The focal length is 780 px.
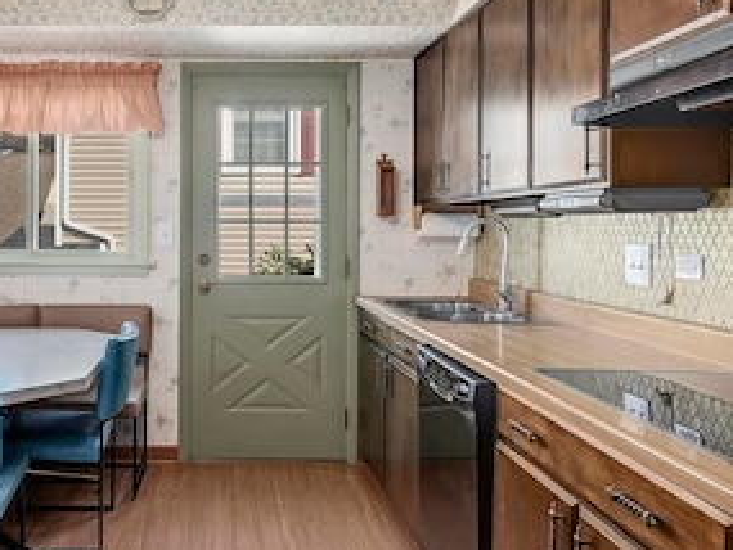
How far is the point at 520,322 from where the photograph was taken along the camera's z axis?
11.0ft

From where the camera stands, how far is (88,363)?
9.12ft

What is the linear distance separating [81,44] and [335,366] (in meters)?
2.18

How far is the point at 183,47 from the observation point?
3842 mm

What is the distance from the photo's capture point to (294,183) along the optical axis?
4.25m

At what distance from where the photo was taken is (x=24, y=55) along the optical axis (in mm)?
3802

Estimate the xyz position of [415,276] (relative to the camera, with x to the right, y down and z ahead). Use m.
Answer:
(0.23, 0.00, 4.37)

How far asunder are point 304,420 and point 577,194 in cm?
229

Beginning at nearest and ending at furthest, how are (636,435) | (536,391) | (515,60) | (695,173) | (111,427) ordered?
(636,435) → (536,391) → (695,173) → (515,60) → (111,427)

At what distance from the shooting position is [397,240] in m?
4.34

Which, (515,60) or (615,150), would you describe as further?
(515,60)

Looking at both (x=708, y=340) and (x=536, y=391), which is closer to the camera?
(x=536, y=391)

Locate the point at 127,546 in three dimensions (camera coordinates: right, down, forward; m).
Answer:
(-0.96, 1.08, 3.02)

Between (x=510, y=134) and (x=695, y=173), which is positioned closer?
(x=695, y=173)

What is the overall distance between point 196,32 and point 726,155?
2261mm

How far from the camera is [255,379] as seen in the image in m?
4.26

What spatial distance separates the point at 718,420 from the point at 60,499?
2.80 meters

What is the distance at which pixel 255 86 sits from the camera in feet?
13.7

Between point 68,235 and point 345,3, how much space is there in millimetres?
1904

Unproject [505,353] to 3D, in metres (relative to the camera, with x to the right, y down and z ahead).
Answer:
(0.39, 0.23, 2.50)

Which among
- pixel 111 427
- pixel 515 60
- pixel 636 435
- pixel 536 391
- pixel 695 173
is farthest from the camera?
pixel 111 427

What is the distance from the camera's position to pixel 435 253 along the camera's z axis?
4.37m

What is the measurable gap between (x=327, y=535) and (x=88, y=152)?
91.1 inches
